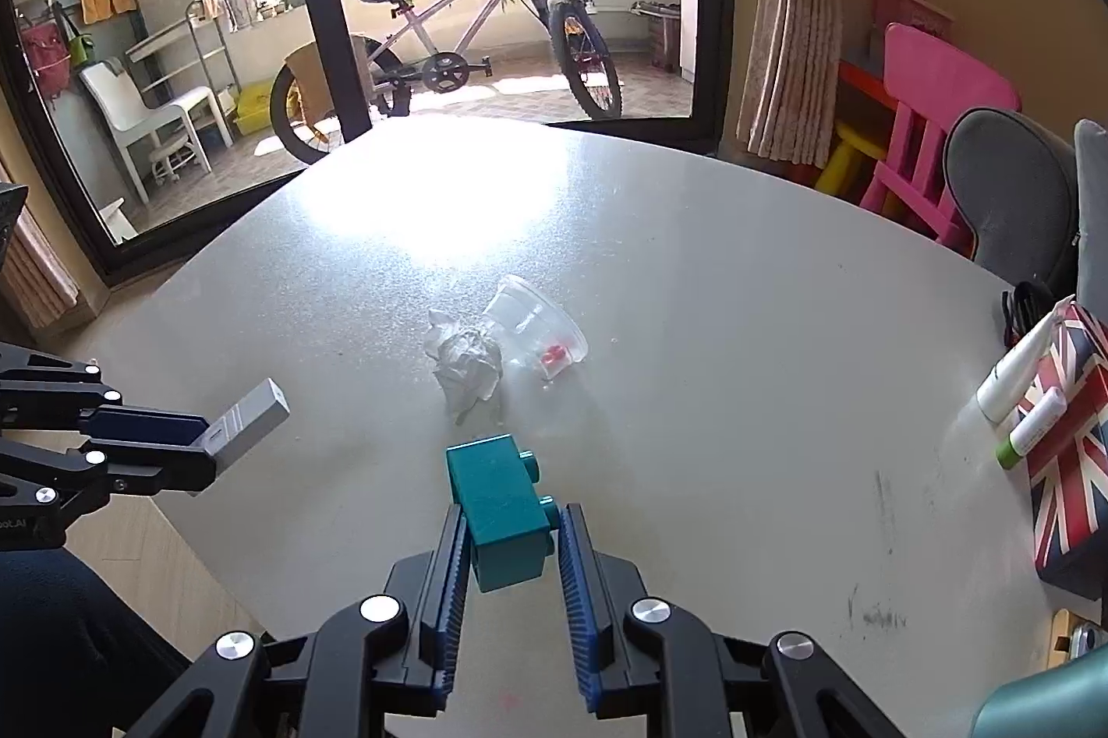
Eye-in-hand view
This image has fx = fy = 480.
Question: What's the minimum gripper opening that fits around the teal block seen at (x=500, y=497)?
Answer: around 20 millimetres

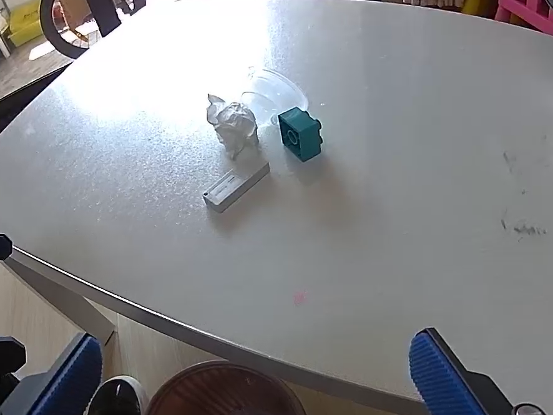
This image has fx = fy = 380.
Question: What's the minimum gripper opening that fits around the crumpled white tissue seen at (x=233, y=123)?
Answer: around 36 millimetres

